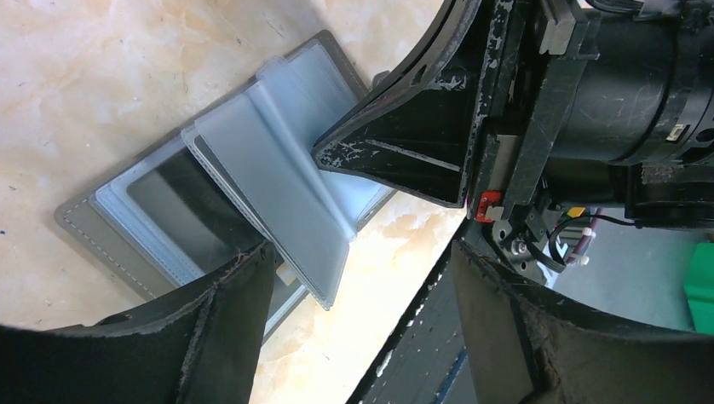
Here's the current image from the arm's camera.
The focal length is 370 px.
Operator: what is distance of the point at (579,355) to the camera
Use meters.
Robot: roughly 0.061 meters
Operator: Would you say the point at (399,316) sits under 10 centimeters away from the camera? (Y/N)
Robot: N
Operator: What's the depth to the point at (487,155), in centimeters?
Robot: roughly 13.7 centimeters
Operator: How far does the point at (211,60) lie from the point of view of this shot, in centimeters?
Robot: roughly 17.6 centimeters
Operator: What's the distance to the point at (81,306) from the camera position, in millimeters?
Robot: roughly 150 millimeters
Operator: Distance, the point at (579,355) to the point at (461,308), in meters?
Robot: roughly 0.075 meters
